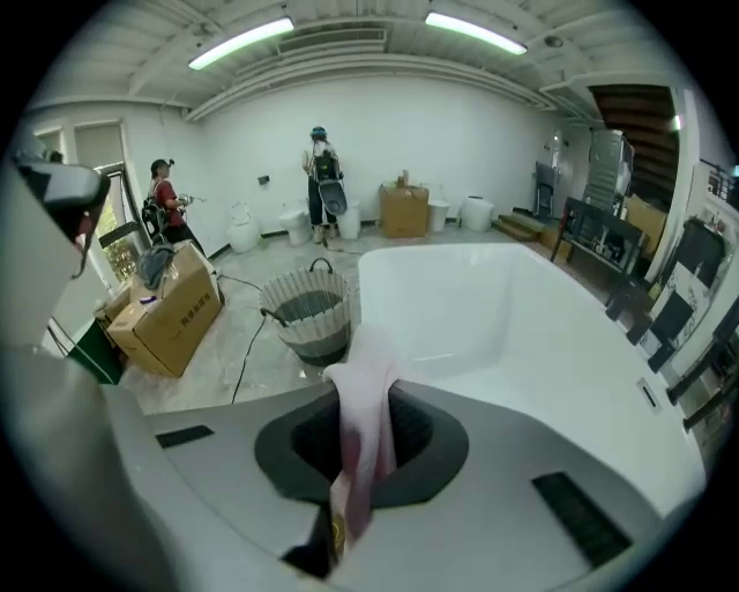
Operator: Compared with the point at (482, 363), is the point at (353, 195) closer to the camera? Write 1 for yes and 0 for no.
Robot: 0
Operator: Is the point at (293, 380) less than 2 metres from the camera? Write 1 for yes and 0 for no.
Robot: 1
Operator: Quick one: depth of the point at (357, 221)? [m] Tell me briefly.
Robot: Around 2.36 metres.
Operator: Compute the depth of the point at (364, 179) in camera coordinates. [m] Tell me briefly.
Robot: Its depth is about 2.56 metres.
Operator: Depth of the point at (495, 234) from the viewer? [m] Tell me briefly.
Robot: The depth is 2.48 metres.
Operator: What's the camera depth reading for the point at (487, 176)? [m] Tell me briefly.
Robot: About 2.46 metres.
